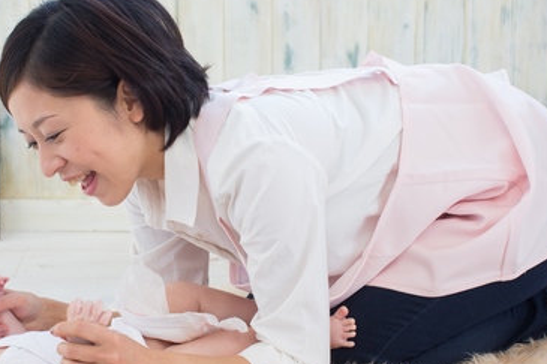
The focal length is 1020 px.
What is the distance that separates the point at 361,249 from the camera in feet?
5.65

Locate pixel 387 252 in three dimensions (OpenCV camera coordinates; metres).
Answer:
(0.19, 0.12, 1.71)

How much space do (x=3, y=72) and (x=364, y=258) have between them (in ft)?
2.14

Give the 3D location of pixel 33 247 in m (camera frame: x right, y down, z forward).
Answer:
(-0.75, 0.21, 3.15)

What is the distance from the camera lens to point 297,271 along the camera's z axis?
147cm

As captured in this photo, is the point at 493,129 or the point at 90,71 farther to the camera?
the point at 493,129

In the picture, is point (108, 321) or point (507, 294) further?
point (507, 294)

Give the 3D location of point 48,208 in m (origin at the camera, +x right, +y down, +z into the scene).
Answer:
(-0.75, 0.09, 3.35)

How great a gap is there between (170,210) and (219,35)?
1783 millimetres

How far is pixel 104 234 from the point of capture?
3.36m

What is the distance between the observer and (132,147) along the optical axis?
1.53 m

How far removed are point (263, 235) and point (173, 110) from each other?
0.24 metres

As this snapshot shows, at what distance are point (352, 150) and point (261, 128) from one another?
0.67ft

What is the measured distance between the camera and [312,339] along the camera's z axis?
4.91ft

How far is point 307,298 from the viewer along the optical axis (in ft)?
4.84

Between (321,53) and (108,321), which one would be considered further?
(321,53)

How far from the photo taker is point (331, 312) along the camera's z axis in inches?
69.4

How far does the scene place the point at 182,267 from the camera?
75.8 inches

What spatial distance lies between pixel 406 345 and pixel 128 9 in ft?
2.43

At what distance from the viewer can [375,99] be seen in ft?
5.75

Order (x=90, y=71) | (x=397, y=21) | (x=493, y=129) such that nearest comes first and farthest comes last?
(x=90, y=71)
(x=493, y=129)
(x=397, y=21)

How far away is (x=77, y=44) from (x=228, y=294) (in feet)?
2.03

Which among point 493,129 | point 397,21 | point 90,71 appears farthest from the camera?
point 397,21
